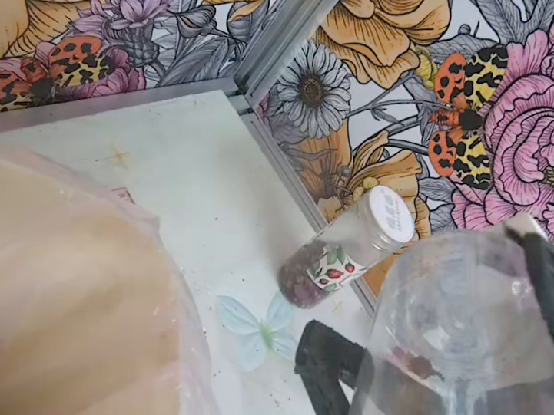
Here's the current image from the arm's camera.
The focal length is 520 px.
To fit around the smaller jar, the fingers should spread 6.1 cm.
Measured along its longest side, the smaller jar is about 17.8 cm.
